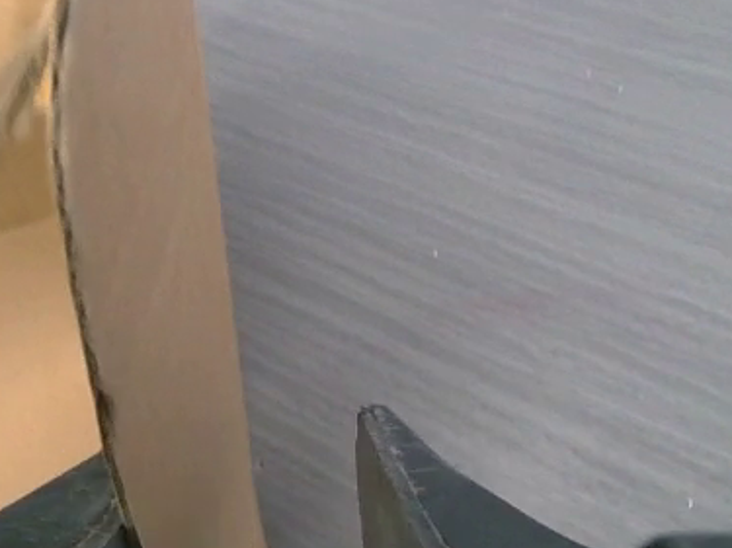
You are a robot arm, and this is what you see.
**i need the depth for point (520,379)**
32.6 cm

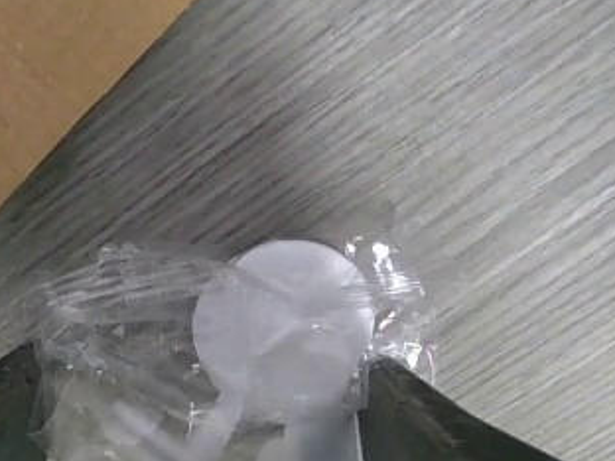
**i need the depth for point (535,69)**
14.5 cm

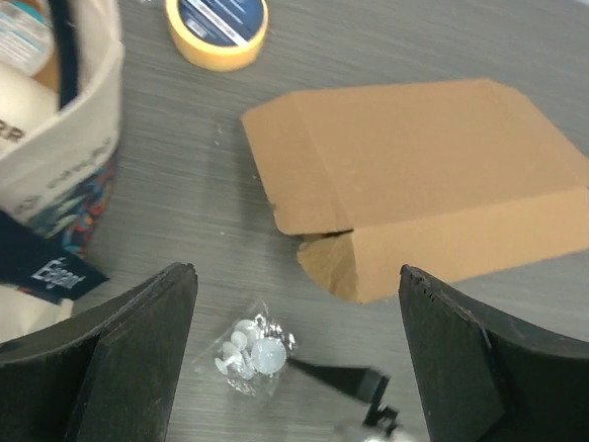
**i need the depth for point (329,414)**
42.0 cm

